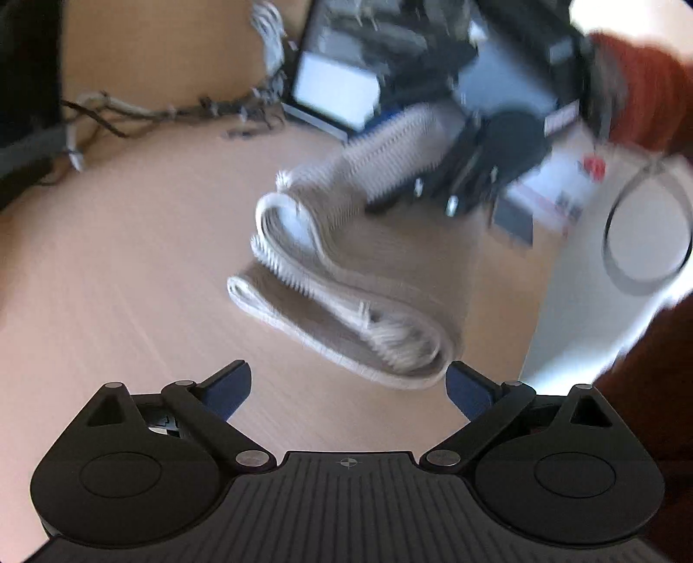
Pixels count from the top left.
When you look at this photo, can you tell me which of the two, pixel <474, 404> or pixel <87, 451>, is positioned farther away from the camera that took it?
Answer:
Pixel <474, 404>
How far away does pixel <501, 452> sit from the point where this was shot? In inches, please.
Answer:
About 2.2 inches
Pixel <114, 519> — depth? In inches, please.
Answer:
About 1.3 inches
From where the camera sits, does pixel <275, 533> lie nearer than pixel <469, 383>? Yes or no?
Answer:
Yes
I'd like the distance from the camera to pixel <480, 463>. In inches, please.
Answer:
About 2.2 inches
